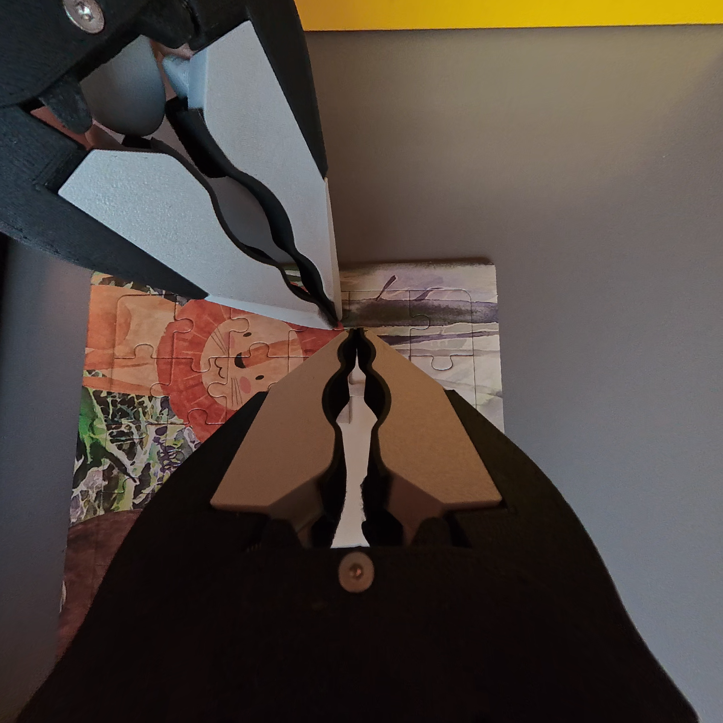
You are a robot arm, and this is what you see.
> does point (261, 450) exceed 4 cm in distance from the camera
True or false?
True
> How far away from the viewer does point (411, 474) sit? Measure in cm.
7.1 cm
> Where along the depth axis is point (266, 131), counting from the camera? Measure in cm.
8.8 cm
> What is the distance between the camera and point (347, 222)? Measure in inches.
6.5 in
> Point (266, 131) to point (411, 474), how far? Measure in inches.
4.0 in
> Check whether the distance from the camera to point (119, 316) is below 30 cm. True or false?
True
